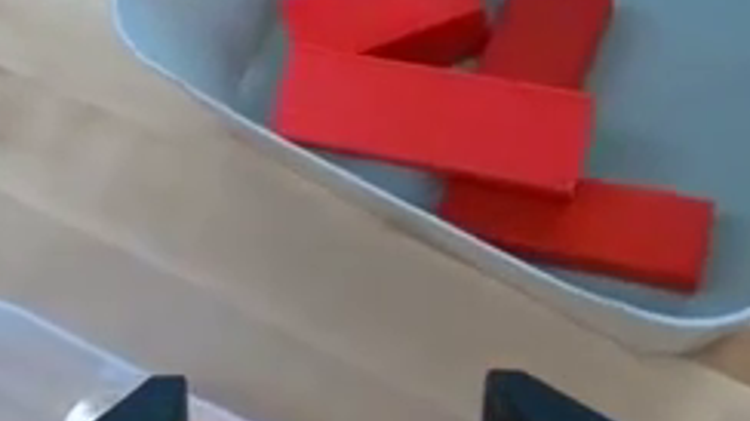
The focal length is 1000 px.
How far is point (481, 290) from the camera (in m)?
0.316
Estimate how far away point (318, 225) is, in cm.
34.1
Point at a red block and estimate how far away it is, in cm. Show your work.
Position in the image: (474, 127)
Opposite edges: (281, 92), (587, 147)
Size in the image = sqrt((587 - 281)**2 + (147 - 92)**2) = 311 px
Real size ~ 9.1 cm
Depth = focal length * real size / size in the image = 1000 * 9.1 / 311 = 29.3 cm
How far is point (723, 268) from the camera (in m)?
0.293
